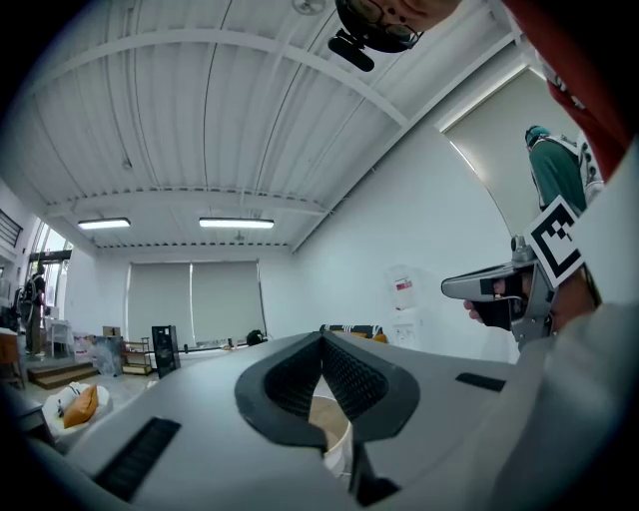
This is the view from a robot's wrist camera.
| distance from point (375, 317) to point (386, 324) (m) | 0.19 |
| point (386, 324) depth value (m) | 1.78 |
| point (368, 233) distance from lens (m) | 2.11 |
